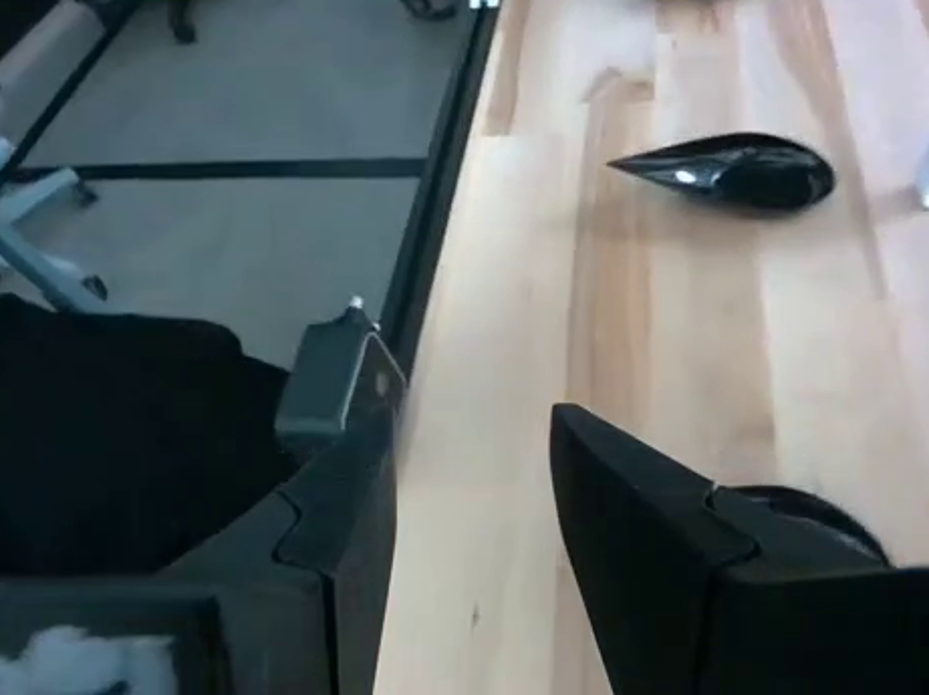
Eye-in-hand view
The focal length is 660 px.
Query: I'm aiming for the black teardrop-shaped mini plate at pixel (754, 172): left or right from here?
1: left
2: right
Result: 2
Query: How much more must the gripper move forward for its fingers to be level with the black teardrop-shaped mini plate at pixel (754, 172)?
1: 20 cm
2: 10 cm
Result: 1
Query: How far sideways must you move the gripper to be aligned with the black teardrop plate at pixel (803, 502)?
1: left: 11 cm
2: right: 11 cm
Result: 2
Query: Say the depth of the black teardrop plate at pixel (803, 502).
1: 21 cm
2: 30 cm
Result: 1
